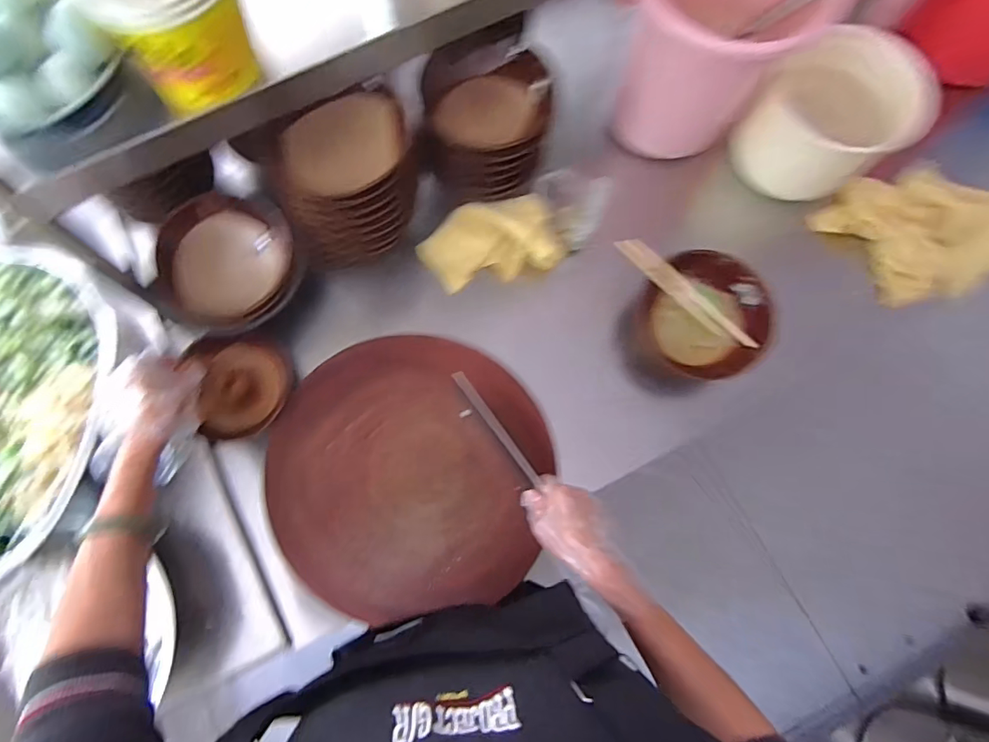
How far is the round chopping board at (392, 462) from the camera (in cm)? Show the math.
Endpoints: (263, 472), (557, 472)
Real span ≈ 38.9 cm
Span in pixels = 557 − 263 = 294 px
Focal length ≈ 490 px
Depth = focal length × real span ÷ span in pixels = 490 × 38.9 ÷ 294 = 64.8 cm
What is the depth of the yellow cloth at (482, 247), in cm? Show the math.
Endpoints: (418, 258), (556, 227)
Real span ≈ 21.0 cm
Span in pixels = √((556 − 418)² + (258 − 227)²) = 141 px
Depth = focal length × real span ÷ span in pixels = 490 × 21.0 ÷ 141 = 73.0 cm
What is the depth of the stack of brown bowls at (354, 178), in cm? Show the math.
Endpoints: (346, 93), (346, 267)
Real span ≈ 23.1 cm
Span in pixels = 267 − 93 = 174 px
Depth = focal length × real span ÷ span in pixels = 490 × 23.1 ÷ 174 = 65.1 cm
